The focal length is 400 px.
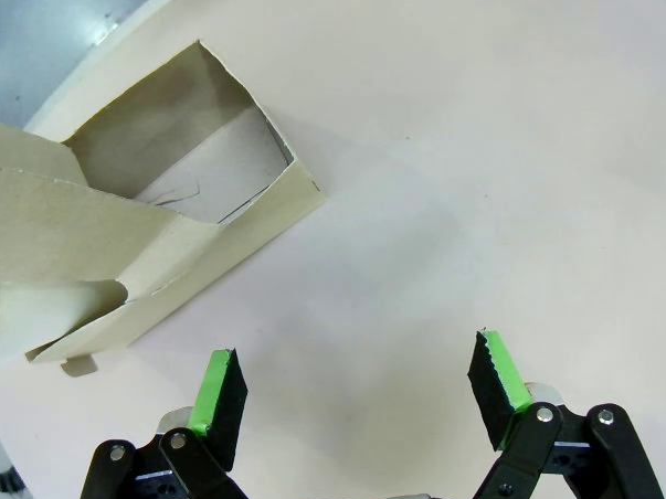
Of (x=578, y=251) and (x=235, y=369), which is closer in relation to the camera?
(x=235, y=369)

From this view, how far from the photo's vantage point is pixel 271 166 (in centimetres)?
24.9

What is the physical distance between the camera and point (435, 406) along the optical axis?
226 mm

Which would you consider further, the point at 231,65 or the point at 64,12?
the point at 64,12

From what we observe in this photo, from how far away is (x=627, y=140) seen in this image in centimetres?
21.5

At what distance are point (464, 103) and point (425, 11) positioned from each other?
7.6 centimetres

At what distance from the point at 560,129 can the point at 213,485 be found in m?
0.263

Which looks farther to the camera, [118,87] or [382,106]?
[118,87]

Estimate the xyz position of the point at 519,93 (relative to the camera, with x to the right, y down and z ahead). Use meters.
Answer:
(0.122, -0.102, 0.229)

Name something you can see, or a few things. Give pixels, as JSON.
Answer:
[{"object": "carrier", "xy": [168, 230]}]

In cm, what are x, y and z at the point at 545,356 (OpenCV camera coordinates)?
(13.1, 6.6, 21.8)

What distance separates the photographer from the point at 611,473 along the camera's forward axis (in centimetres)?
6.7

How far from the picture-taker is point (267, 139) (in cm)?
25.0

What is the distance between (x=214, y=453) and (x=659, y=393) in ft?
0.943

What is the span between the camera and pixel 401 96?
9.44 inches

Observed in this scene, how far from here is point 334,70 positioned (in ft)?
0.811

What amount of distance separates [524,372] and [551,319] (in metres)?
0.037

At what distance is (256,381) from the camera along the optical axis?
24.3 centimetres
